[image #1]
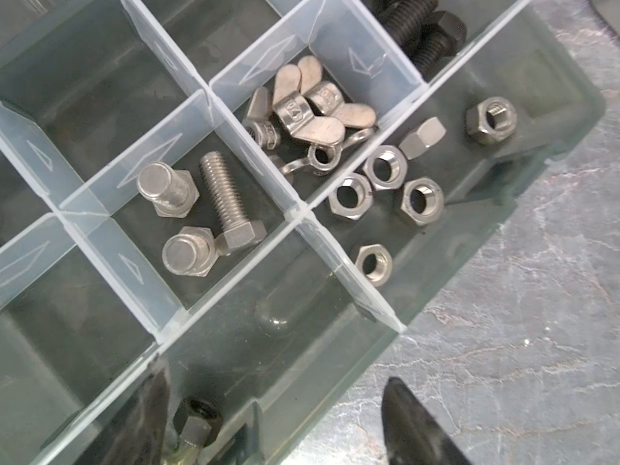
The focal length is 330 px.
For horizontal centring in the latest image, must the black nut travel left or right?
Right.

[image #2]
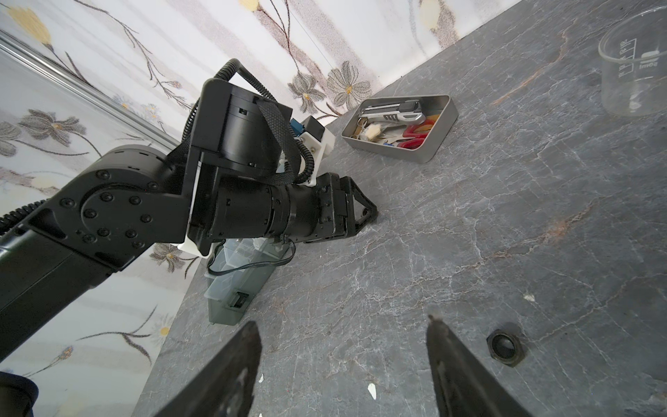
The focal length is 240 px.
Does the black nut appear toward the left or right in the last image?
Right.

